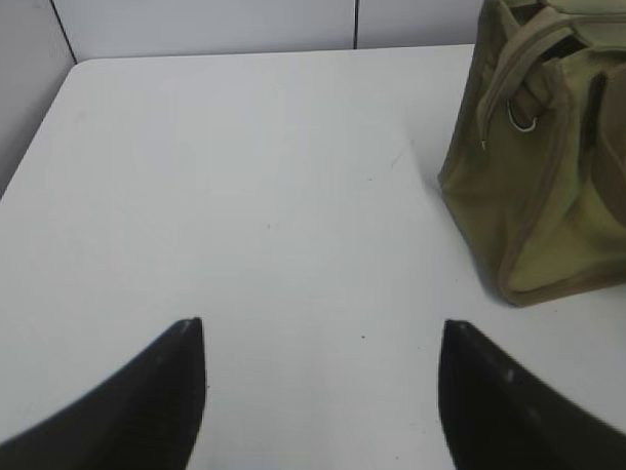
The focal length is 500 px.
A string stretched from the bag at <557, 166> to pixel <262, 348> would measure 0.25 meters.
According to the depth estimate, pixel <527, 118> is 0.35 meters from the camera.
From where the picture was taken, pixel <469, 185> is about 0.45 meters away.
